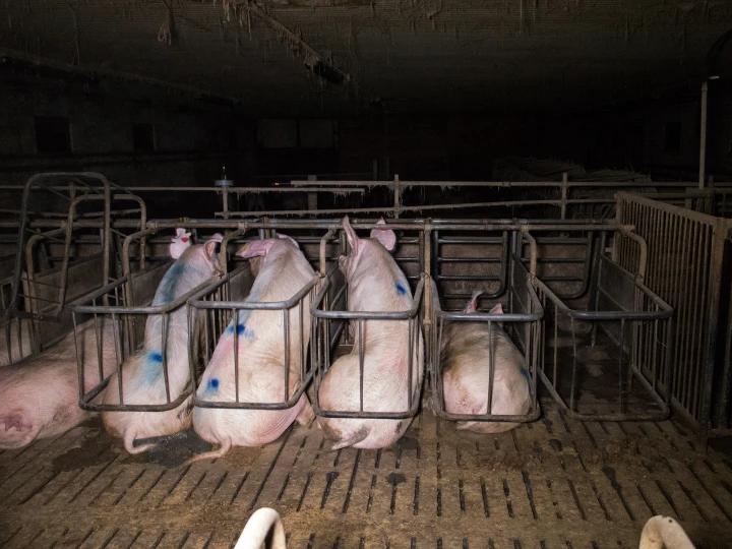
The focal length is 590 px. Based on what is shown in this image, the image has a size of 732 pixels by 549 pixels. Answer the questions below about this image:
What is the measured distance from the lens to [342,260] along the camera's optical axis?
14.8 ft

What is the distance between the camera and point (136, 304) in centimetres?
469

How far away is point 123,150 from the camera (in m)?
11.2

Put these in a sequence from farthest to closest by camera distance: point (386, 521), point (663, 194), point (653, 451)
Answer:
point (663, 194) → point (653, 451) → point (386, 521)

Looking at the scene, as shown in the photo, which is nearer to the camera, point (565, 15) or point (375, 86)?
point (565, 15)

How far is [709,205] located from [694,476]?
3084 mm

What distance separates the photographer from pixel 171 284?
4.28 metres

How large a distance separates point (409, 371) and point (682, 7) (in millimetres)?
4311

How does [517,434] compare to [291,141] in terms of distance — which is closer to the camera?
[517,434]

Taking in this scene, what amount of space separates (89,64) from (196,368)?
19.8 feet

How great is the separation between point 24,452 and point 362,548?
229cm

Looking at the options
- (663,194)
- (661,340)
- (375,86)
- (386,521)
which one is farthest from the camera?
(375,86)

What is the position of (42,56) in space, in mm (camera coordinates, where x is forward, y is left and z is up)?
(7507, 4138, 2786)

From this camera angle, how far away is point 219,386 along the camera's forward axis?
3.49m

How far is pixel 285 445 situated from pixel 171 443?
2.33ft

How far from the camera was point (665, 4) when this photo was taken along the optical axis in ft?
16.8

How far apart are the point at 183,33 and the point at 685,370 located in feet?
18.6

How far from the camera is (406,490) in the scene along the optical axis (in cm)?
318

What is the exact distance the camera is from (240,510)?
303 centimetres

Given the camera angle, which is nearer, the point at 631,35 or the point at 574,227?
the point at 574,227

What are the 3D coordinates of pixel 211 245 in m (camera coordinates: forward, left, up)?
(4.57, 1.20, 0.23)

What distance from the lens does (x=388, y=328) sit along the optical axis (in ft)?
12.1

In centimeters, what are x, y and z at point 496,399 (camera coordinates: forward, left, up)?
(354, -79, -75)
